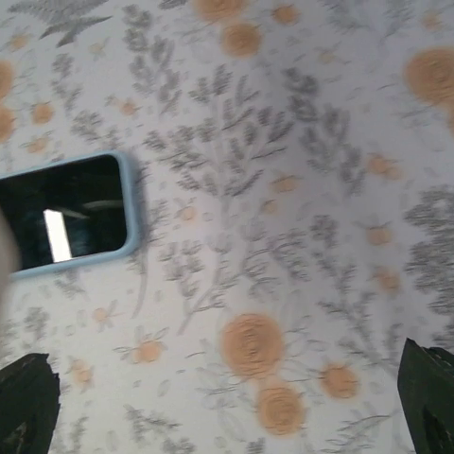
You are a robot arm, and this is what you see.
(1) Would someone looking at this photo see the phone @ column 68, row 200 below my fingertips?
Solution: No.
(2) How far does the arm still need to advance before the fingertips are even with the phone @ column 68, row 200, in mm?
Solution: 189mm.
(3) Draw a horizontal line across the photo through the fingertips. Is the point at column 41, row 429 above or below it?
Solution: Below.
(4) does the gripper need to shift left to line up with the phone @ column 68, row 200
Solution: Yes.
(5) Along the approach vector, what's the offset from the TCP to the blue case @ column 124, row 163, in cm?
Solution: 19.9cm.
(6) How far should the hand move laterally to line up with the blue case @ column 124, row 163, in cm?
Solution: 7.9cm left.
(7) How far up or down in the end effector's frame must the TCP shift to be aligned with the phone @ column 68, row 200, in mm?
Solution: 31mm down.
